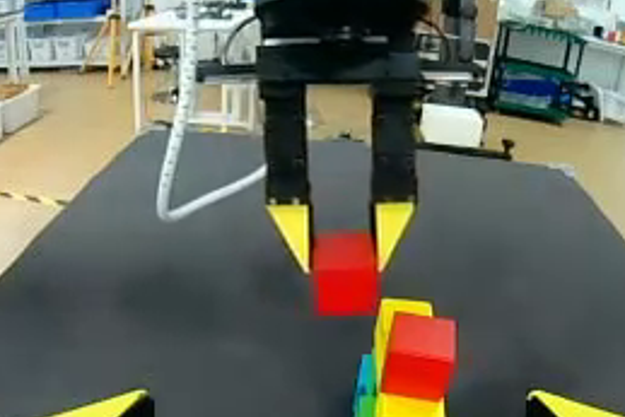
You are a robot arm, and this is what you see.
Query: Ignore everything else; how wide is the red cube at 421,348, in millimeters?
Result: approx. 30 mm
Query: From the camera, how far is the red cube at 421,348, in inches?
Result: approx. 8.8 in
